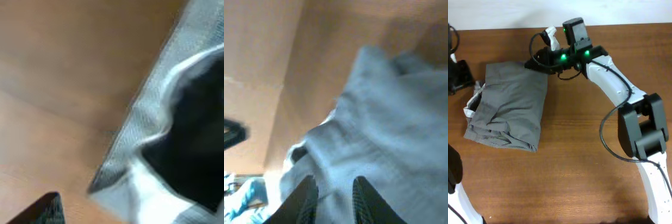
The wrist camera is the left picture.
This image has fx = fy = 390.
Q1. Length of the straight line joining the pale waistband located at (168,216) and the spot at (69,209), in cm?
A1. 10.9 centimetres

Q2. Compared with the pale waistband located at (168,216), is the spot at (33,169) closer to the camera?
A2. no

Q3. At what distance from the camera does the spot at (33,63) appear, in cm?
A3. 26.3 centimetres

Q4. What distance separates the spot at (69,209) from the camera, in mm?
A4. 298 millimetres

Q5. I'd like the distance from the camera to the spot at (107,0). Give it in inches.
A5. 9.4 inches

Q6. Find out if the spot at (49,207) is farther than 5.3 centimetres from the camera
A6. yes

